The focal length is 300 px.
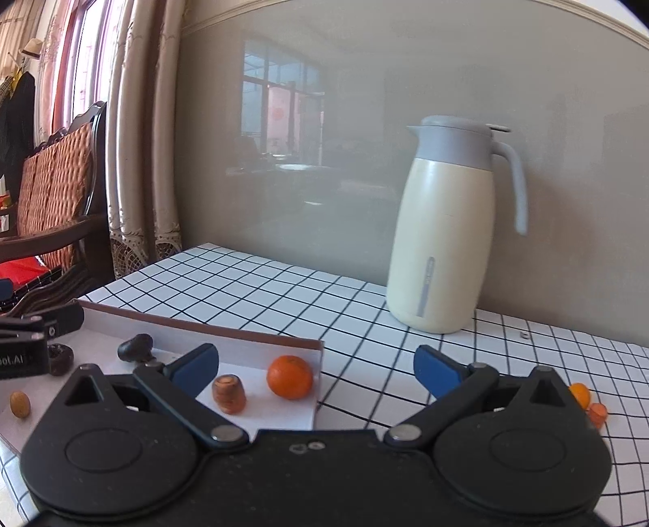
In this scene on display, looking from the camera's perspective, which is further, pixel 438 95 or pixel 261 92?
pixel 261 92

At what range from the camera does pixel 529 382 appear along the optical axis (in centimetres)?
7.0

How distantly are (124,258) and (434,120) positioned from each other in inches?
28.78

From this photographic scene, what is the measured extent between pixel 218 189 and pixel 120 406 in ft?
2.122

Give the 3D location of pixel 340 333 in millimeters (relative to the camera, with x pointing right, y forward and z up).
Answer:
(29, 382, -73)

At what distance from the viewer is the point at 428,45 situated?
0.358 m

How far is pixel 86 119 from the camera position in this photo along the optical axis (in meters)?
0.698

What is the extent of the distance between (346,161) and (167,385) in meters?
0.489

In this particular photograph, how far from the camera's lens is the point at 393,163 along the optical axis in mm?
461

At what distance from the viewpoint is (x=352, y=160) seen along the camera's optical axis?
490mm

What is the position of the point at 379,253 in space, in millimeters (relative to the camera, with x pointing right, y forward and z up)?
(109, 521, 40)

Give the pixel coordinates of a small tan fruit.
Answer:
(19, 403)

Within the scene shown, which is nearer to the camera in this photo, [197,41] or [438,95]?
[438,95]

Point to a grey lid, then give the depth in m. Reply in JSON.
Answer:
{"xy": [454, 122], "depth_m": 0.292}

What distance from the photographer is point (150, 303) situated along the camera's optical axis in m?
0.415

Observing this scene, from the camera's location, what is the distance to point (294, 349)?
289 millimetres

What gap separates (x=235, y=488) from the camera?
42 millimetres

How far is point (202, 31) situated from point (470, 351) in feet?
2.831

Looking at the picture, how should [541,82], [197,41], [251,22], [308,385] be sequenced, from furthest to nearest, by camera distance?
[197,41] → [251,22] → [541,82] → [308,385]
